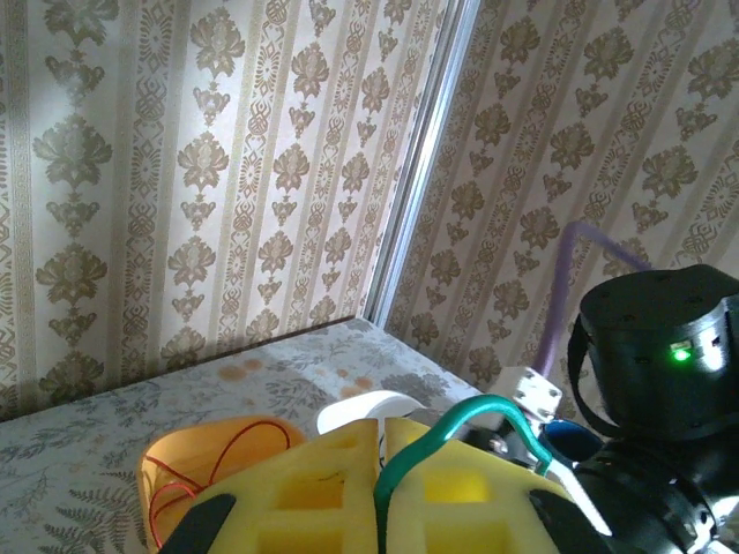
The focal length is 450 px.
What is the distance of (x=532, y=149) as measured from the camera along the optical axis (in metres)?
0.73

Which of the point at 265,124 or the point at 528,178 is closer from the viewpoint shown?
the point at 265,124

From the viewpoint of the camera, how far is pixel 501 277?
2.606ft

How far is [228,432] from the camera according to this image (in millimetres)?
477

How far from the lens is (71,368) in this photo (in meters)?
0.53

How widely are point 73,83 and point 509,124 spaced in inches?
24.20

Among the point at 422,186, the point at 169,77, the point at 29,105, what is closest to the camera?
the point at 29,105

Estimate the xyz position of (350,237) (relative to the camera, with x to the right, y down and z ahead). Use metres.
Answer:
(-0.042, -0.074, 0.828)

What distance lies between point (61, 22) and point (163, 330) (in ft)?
1.20

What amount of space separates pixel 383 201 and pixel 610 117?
39.7cm

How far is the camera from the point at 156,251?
1.816 feet

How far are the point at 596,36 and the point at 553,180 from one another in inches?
8.39

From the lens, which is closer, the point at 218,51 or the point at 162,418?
the point at 218,51

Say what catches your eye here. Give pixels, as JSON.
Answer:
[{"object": "green cable", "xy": [468, 410]}]

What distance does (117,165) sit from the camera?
47.9 cm

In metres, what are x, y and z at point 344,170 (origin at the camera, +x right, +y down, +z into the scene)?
(-0.048, -0.178, 0.745)

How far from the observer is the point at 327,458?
74 millimetres

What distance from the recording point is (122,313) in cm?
55.2
